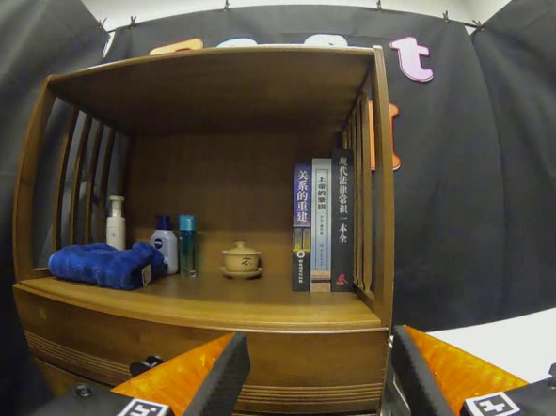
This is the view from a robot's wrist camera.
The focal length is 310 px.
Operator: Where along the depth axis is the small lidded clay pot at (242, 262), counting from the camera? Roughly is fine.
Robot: Estimated at 63 centimeters.
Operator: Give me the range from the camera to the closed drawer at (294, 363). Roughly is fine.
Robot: Close to 31 centimeters.
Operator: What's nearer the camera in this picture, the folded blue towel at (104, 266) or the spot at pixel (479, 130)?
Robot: The closer one is the folded blue towel at (104, 266).
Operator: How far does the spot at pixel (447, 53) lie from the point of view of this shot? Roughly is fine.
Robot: Depth: 106 centimeters.
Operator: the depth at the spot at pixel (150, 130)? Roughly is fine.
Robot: Maybe 70 centimeters.
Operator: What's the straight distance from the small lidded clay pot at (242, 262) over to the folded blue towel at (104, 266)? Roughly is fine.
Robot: approx 28 centimeters
